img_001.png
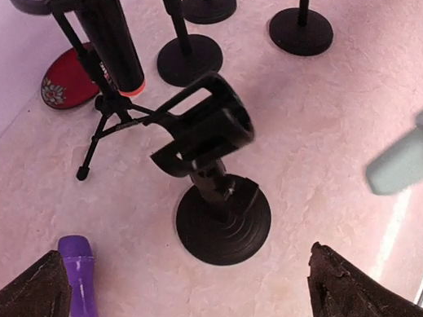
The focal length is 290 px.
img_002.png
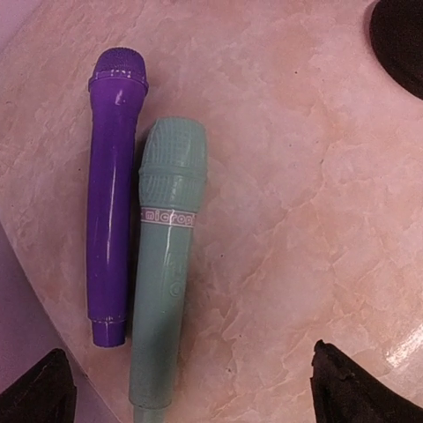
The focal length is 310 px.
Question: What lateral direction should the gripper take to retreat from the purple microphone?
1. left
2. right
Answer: 2

